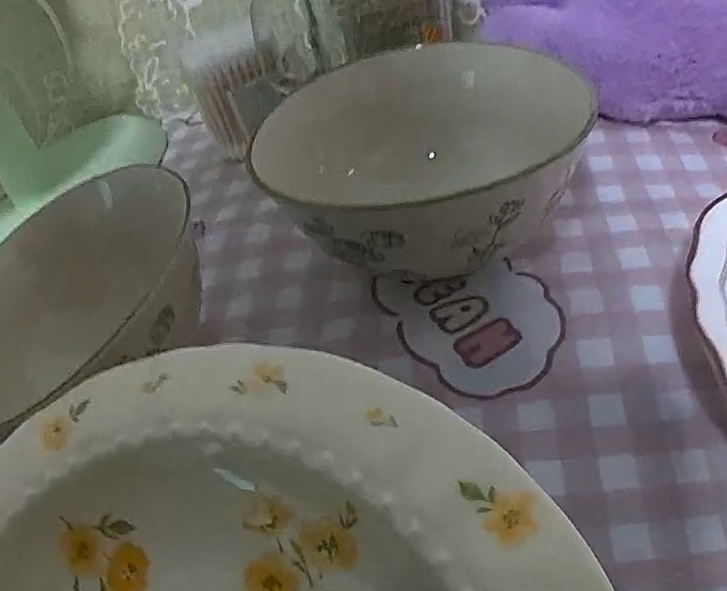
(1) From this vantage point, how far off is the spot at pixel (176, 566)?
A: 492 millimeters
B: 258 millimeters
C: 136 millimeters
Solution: C
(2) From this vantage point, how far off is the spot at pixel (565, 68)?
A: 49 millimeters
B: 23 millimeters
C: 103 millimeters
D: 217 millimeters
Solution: D
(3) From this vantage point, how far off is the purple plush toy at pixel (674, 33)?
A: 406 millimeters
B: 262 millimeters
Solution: B
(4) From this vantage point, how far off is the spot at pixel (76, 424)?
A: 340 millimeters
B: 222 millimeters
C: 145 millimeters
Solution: C
